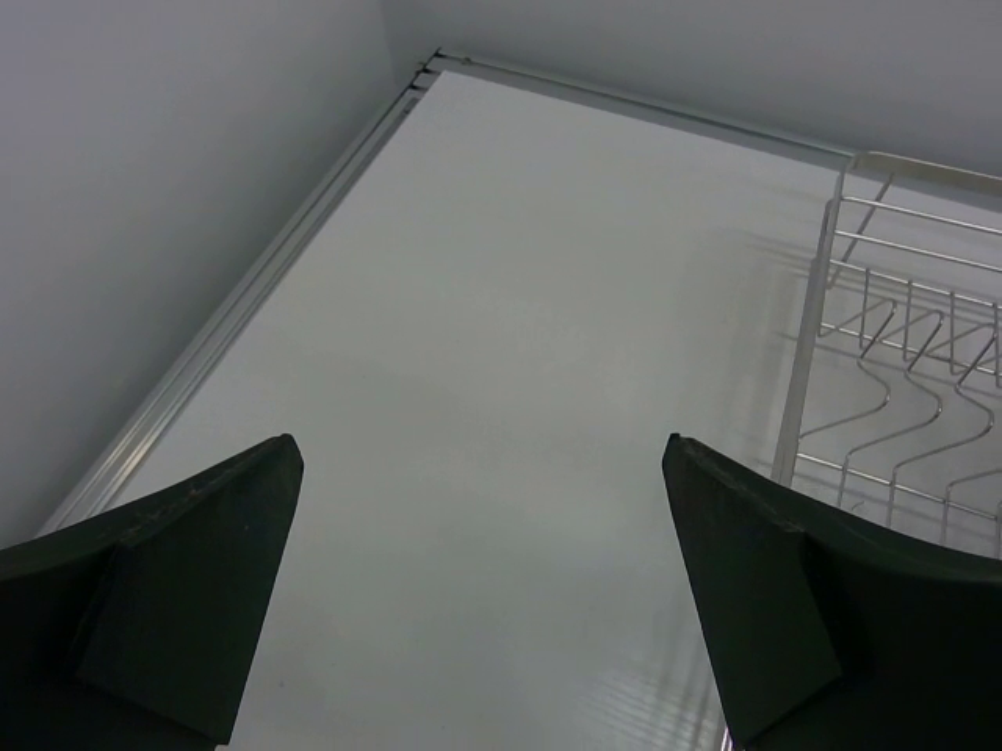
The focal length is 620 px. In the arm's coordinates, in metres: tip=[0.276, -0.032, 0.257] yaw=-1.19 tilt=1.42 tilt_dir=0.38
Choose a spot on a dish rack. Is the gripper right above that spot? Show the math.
Dish rack: pixel (888, 437)
Going straight down, the gripper lands at: (491, 629)
Offset right in the image ≈ 0.272 m
Offset up in the image ≈ 0.118 m
Image right, in the arm's axes = (cos(yaw), sin(yaw)) = (cos(-1.19), sin(-1.19)) = (0.372, -0.928)
Image up, in the arm's axes = (-sin(yaw), cos(yaw)) = (0.928, 0.372)
Move = offset right × image right + offset up × image up = 0.272 × (0.372, -0.928) + 0.118 × (0.928, 0.372) = (0.211, -0.209) m
Goal = tip + move = (0.276, -0.032) + (0.211, -0.209) = (0.487, -0.241) m
Distance to move = √(0.211² + (-0.209)²) = 0.297 m
Lined up (within 0.02 m)? 0.297 ≥ 0.02, so no
